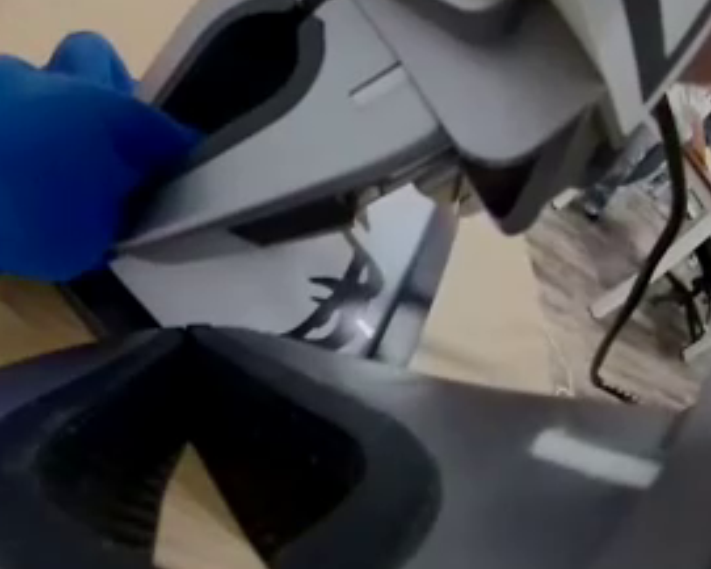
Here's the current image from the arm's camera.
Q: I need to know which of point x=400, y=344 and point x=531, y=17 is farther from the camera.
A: point x=400, y=344
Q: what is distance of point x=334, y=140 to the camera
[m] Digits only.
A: 0.100
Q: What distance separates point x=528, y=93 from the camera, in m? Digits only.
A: 0.088
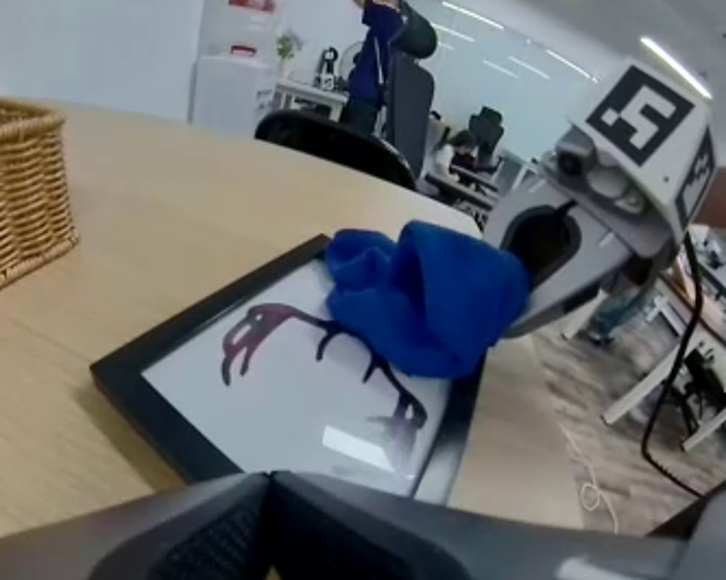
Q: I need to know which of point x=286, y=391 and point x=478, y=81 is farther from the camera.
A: point x=478, y=81
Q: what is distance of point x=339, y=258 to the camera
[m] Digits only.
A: 0.234
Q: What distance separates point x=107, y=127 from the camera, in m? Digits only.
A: 0.368
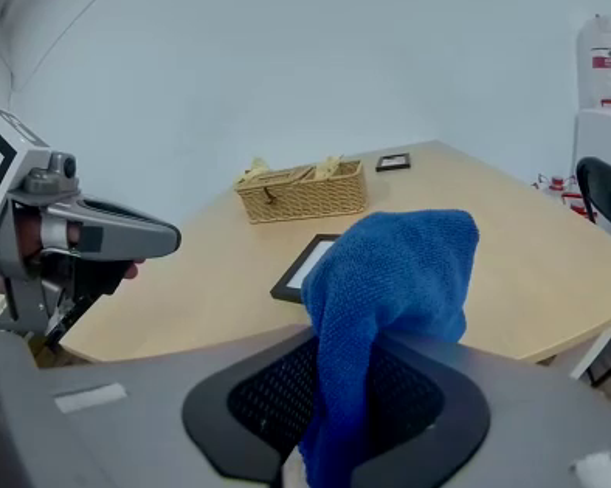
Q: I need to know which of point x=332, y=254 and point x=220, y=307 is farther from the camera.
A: point x=220, y=307
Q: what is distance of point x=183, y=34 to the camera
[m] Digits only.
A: 0.827
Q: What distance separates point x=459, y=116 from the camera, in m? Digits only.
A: 0.819
